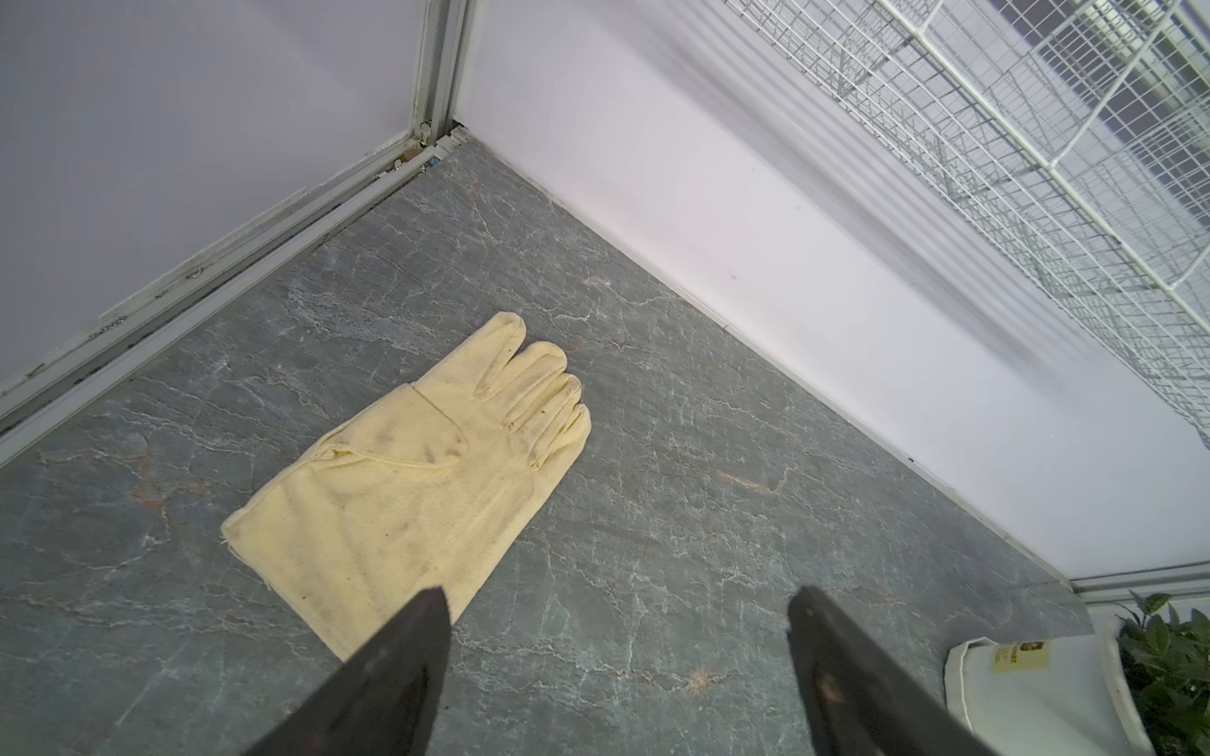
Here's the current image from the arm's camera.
(1) Give your best guess for how wide the glove is.
Options: 14 cm | 27 cm | 39 cm | 19 cm
Solution: 14 cm
(2) In this picture, how far from the camera is the bench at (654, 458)?
Options: 19 cm | 40 cm
Solution: 40 cm
